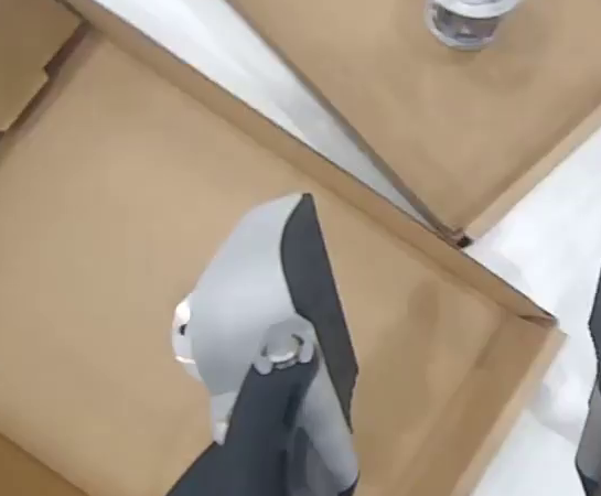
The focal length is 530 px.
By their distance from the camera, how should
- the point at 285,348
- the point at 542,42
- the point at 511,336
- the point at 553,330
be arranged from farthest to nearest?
the point at 542,42, the point at 511,336, the point at 553,330, the point at 285,348

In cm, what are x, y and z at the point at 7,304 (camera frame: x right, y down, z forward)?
(-15.0, 2.9, 31.2)

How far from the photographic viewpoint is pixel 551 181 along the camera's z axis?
281 mm

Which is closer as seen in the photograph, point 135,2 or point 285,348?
point 285,348

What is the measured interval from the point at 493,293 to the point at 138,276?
18.6 cm

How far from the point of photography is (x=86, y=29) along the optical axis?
0.32 metres

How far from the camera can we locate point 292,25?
0.30 metres

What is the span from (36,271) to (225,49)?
156 mm

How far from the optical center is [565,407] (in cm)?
27.2

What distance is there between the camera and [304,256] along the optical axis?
0.12 metres

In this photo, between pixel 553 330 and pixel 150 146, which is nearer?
pixel 553 330

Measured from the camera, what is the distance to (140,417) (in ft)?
0.98

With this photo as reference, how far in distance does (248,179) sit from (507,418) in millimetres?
181

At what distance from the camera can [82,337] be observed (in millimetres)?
305

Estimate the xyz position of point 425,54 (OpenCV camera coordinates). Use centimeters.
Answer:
(7.0, -11.1, 29.5)

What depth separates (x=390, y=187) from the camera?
11.42 inches

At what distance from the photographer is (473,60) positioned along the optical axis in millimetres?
291

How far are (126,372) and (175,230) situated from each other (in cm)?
7.7

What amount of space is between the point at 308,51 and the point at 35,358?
217 millimetres

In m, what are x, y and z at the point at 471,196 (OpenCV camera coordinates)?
(0.094, -0.029, 0.286)

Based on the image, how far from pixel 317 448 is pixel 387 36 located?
26.0 centimetres

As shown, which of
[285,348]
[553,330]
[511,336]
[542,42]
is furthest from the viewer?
[542,42]
